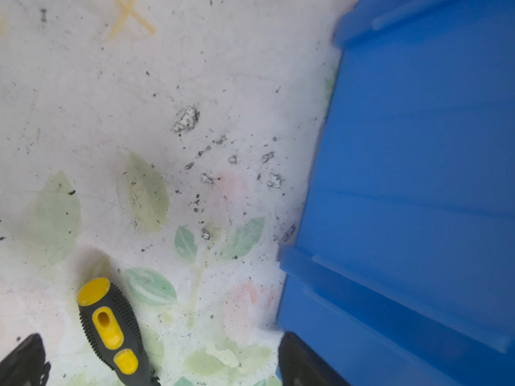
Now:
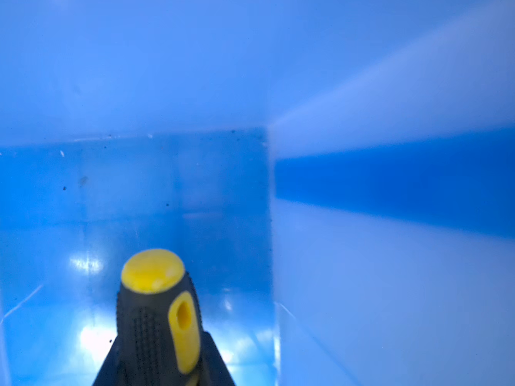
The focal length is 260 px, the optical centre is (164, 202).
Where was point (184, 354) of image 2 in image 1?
moved
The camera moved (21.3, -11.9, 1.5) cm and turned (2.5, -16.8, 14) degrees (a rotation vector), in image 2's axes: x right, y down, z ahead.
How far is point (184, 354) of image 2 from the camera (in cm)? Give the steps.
Same point in image 1: it moved, so can't triangulate
Depth by eye ≈ 6.8 cm
